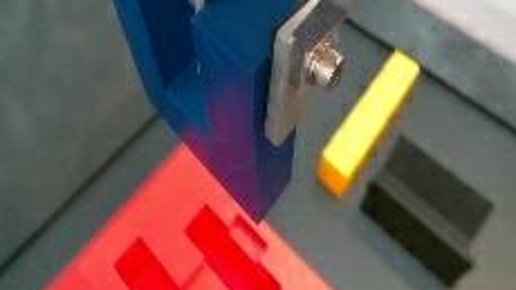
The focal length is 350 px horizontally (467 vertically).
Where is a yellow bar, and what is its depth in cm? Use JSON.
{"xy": [366, 124], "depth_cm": 45.6}
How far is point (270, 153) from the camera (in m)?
0.172
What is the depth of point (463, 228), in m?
0.419
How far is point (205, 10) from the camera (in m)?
0.138
